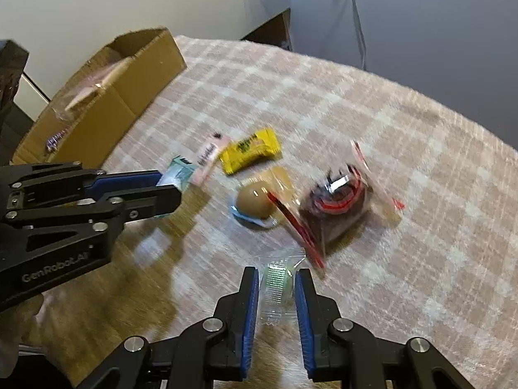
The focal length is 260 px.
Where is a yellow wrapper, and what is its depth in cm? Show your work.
Location: (261, 144)
Edges: (222, 162), (276, 138)
Apparent span = sqrt((276 - 222)^2 + (162 - 138)^2) = 59 px
Real span: about 4.6 cm
Distance = focal length * real span / apparent span = 260 * 4.6 / 59 = 20.3 cm
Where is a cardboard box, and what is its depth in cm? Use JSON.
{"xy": [104, 120], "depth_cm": 21.1}
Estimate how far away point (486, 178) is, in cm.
14.8
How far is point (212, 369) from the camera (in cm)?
6.2
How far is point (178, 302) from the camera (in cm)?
15.8
